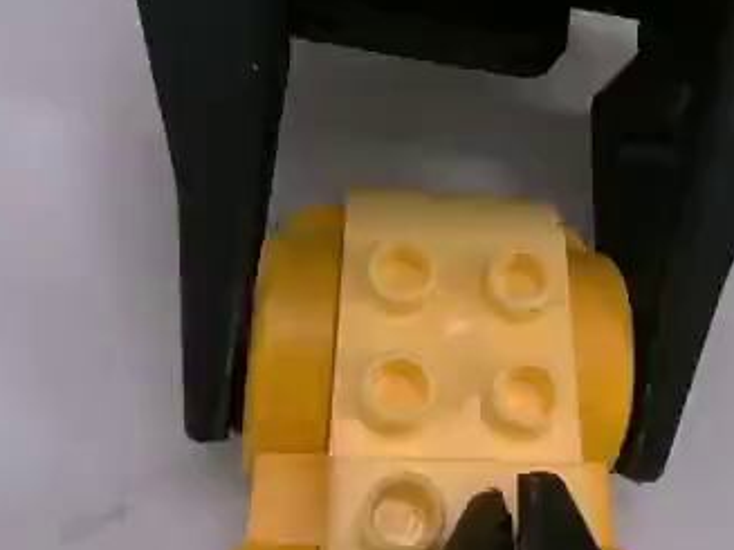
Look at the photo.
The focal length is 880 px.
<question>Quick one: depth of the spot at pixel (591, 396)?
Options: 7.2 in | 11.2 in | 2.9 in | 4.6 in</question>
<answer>4.6 in</answer>
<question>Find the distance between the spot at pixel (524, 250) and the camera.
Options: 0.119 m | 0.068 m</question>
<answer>0.119 m</answer>
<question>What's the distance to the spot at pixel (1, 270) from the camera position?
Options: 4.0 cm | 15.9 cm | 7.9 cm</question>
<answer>15.9 cm</answer>
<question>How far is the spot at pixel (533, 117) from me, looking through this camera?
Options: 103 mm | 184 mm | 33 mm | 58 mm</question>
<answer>184 mm</answer>
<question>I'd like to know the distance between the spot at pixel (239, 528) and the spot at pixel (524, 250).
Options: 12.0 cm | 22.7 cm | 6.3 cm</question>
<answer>6.3 cm</answer>
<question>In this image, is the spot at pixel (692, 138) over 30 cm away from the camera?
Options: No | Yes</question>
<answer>No</answer>
